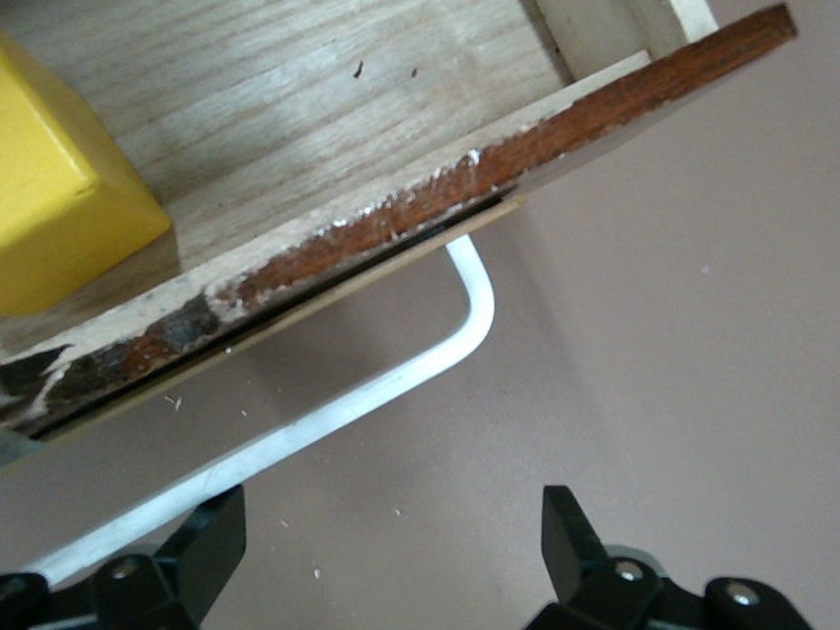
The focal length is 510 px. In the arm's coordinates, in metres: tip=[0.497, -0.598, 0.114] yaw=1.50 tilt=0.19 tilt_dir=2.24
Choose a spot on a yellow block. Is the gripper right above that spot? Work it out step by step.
Yellow block: at (76, 209)
Where the gripper would land: (375, 441)
Error right in the image: about -0.080 m
Error up in the image: about 0.090 m
Image right, in the arm's axes = (cos(yaw), sin(yaw)) = (cos(1.50), sin(1.50)) = (0.071, 0.997)
Image up, in the arm's axes = (-sin(yaw), cos(yaw)) = (-0.997, 0.071)
Move = error right * image right + error up * image up = -0.080 * (0.071, 0.997) + 0.090 * (-0.997, 0.071) = (-0.095, -0.073) m
New position = tip + move = (0.497, -0.598) + (-0.095, -0.073) = (0.402, -0.671) m
Length of the move = sqrt((-0.095)^2 + (-0.073)^2) = 0.120 m
Lined up (within 0.02 m)? 0.120 >= 0.02, so no
